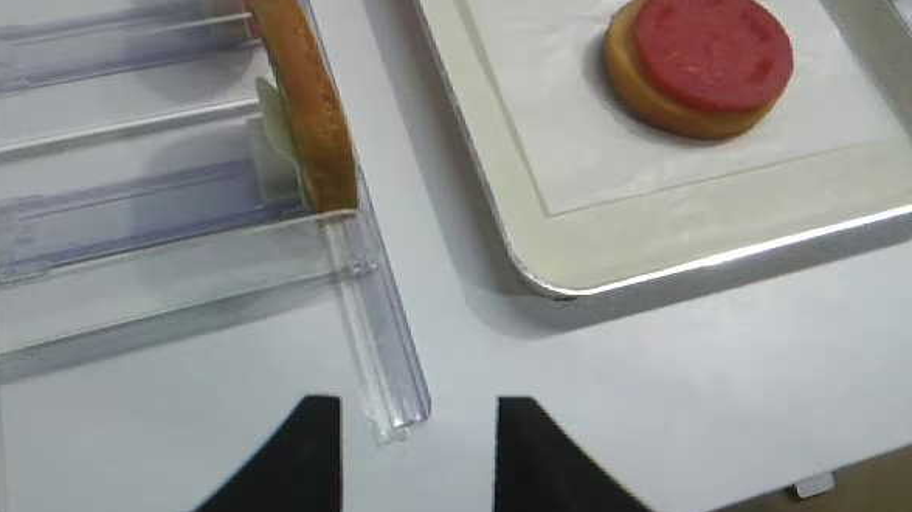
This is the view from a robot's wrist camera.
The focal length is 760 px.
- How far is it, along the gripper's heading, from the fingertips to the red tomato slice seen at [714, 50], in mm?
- 302 mm
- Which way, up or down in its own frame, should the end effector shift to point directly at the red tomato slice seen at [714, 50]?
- up
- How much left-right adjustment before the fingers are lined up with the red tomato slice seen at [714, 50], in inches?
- right 6.0 in
